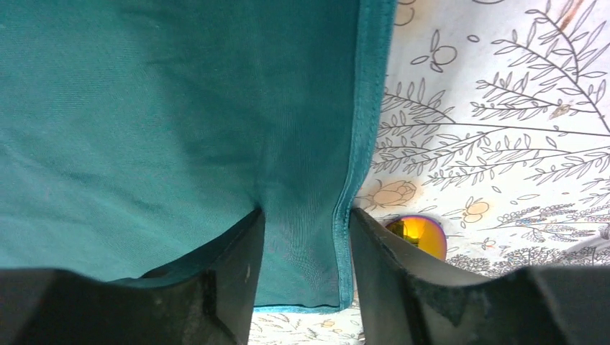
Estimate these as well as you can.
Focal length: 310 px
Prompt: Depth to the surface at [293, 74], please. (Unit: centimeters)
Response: 9.7cm

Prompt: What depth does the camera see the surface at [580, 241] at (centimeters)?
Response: 17.1cm

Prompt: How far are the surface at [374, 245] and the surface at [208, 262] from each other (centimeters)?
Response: 4.9cm

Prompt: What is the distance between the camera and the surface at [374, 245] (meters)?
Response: 0.096m

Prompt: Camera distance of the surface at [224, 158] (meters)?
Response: 0.123m

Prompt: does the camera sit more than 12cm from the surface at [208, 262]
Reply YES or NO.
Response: NO

